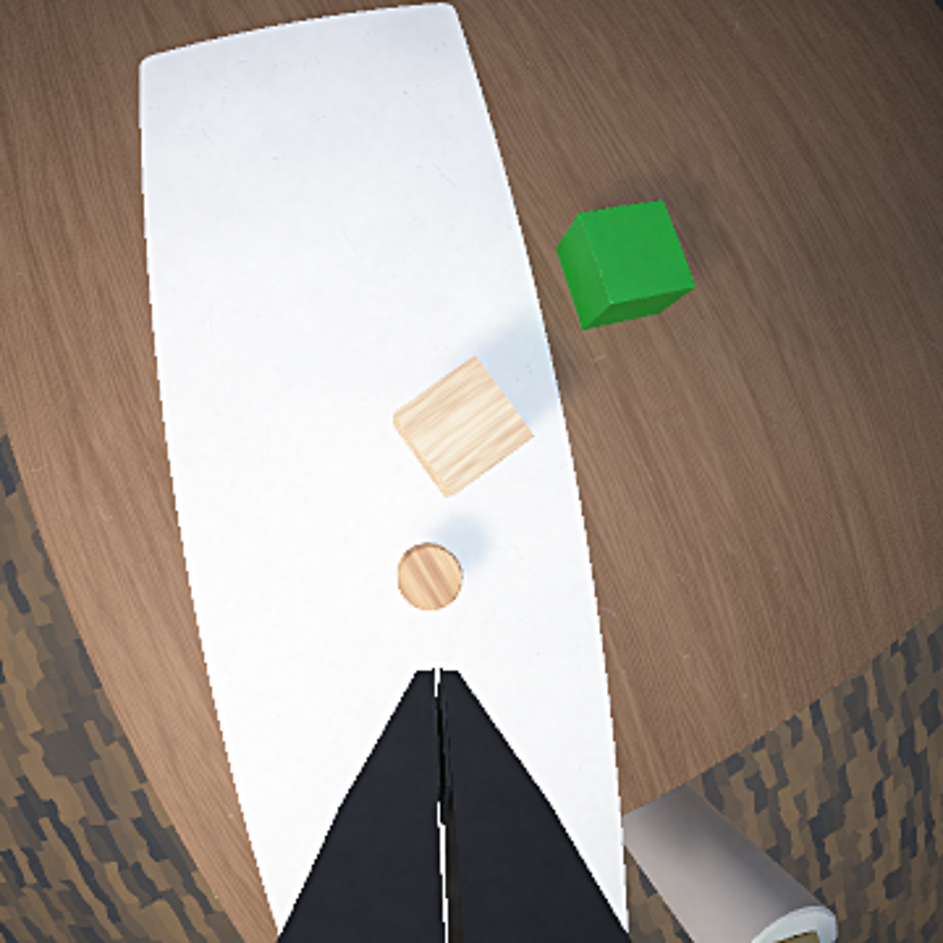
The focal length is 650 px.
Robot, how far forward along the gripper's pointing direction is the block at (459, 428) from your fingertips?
Roughly 0.163 meters.
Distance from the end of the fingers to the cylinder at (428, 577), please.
Roughly 0.166 meters.
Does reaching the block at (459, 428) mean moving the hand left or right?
Right.
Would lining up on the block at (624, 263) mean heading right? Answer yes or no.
Yes.
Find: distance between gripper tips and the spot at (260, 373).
Roughly 0.235 meters.
